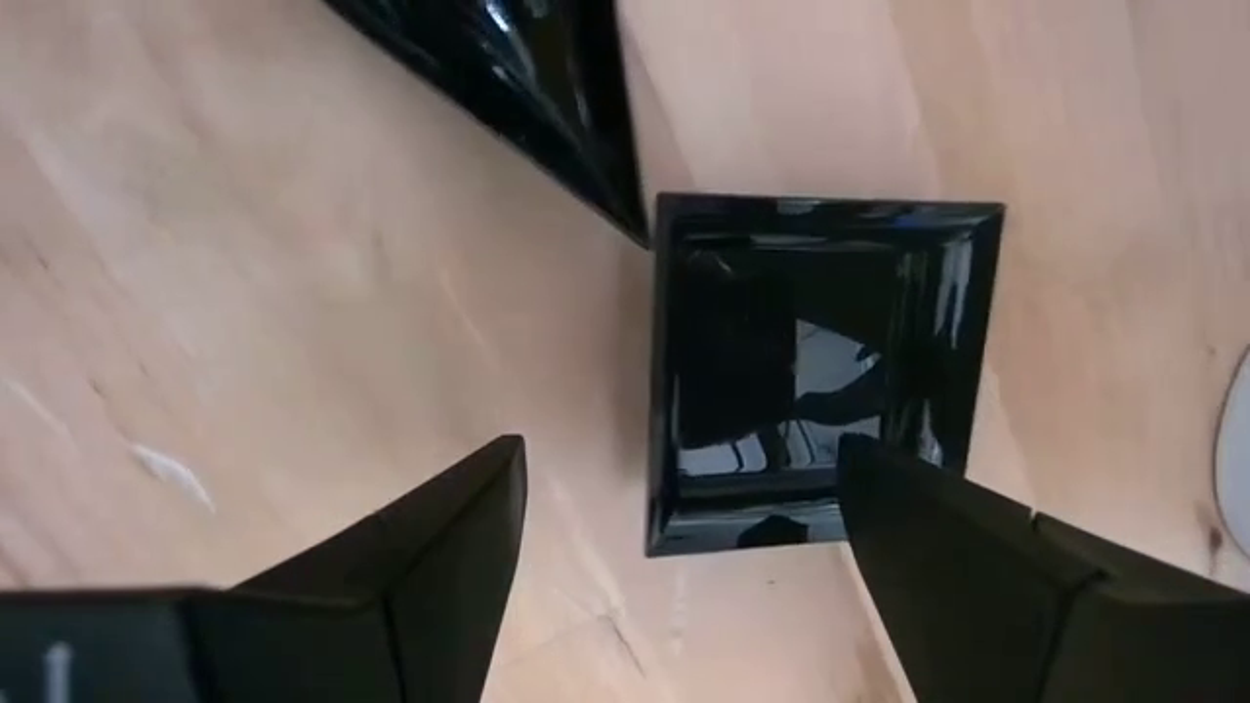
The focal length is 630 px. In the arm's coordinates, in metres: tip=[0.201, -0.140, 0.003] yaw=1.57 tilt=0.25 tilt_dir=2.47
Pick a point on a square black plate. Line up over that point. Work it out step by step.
Square black plate: pixel (823, 293)
Spot straight below the gripper: (677, 453)
Gap right in the picture: about 0.026 m
Gap up in the picture: about 0.029 m
Picture right, in the arm's axes = (cos(yaw), sin(yaw)) = (cos(1.57), sin(1.57)) = (0.001, 1.000)
Picture up, in the arm's axes = (-sin(yaw), cos(yaw)) = (-1.000, 0.001)
Move = gap right * picture right + gap up * picture up = 0.026 * (0.001, 1.000) + 0.029 * (-1.000, 0.001) = (-0.029, 0.026) m
Target = tip + move = (0.201, -0.140) + (-0.029, 0.026) = (0.172, -0.114) m
Distance to move = sqrt((-0.029)^2 + 0.026^2) = 0.039 m
Already lined up (within 0.02 m)? 0.039 >= 0.02, so no
